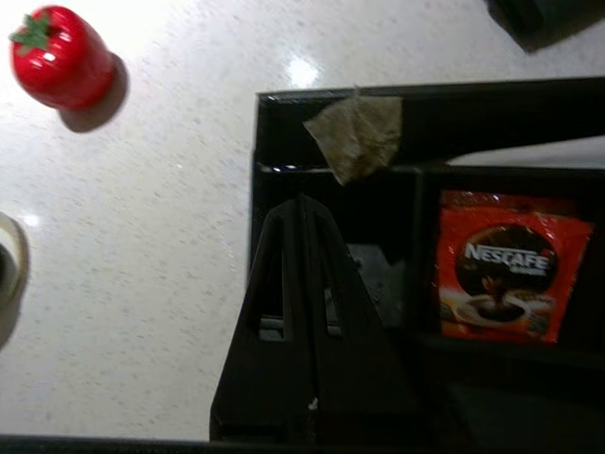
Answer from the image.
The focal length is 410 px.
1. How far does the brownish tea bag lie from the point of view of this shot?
18.4 centimeters
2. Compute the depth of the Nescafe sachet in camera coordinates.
19.8 centimeters
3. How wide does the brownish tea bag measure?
4.0 centimeters
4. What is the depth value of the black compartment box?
18.3 centimeters
